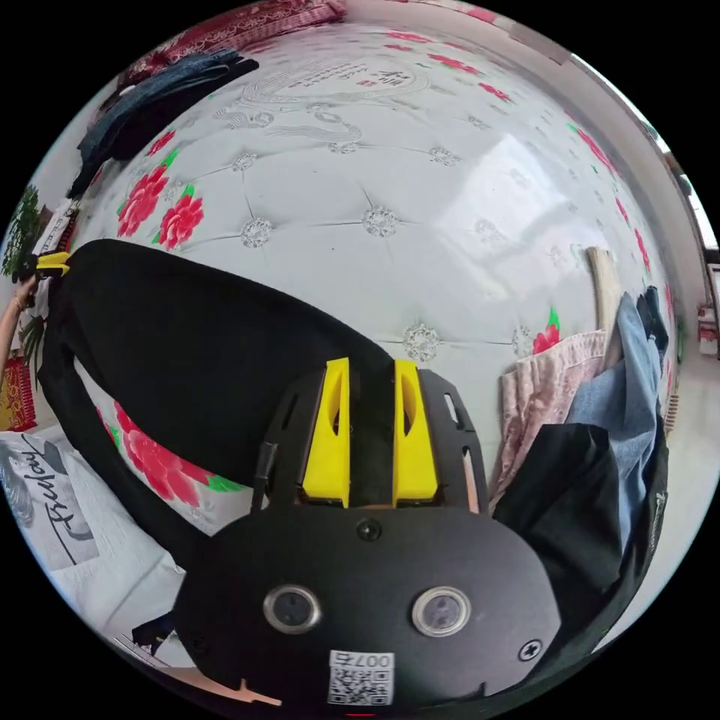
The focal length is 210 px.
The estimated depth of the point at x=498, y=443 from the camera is 8.1 inches.
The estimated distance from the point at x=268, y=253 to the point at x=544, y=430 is 13.8 inches.
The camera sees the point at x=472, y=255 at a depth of 7.4 inches.
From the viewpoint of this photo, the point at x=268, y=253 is 7.3 inches away.
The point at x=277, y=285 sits 7.4 inches from the camera.
